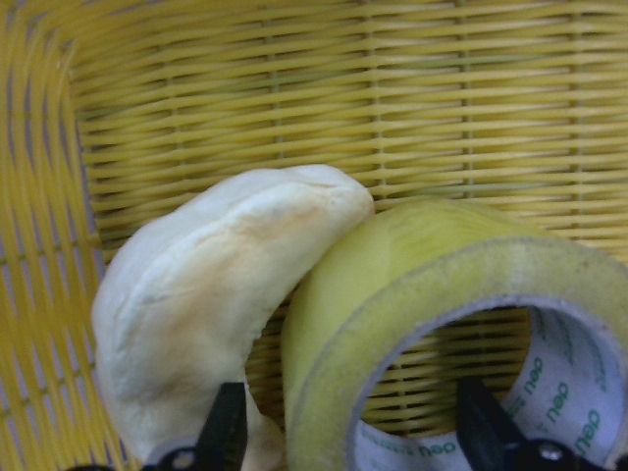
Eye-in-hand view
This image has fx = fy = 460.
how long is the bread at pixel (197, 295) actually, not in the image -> 92 mm
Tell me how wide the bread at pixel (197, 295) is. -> 49 mm
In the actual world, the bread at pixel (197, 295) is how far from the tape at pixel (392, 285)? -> 56 mm
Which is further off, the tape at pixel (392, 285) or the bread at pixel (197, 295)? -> the bread
